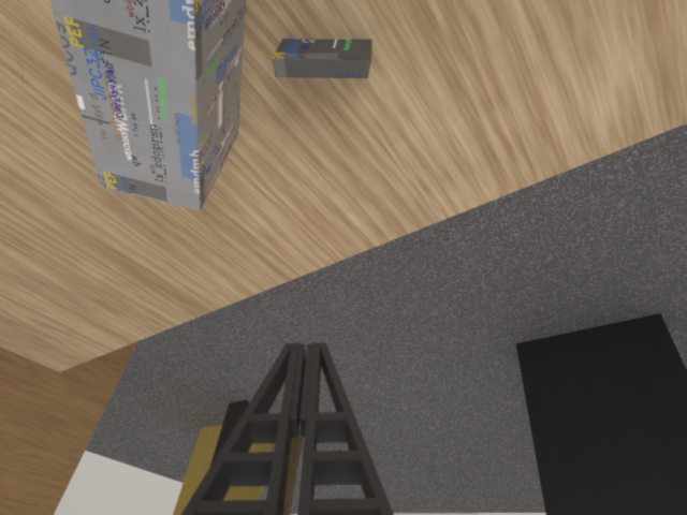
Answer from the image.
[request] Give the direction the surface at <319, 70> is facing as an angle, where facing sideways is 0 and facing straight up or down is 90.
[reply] around 90°
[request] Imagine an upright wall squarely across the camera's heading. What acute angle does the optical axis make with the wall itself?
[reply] around 50°
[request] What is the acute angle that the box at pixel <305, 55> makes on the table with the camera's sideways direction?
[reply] around 2°
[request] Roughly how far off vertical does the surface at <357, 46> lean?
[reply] around 0°
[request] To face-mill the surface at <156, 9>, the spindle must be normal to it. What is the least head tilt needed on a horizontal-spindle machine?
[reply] around 90°
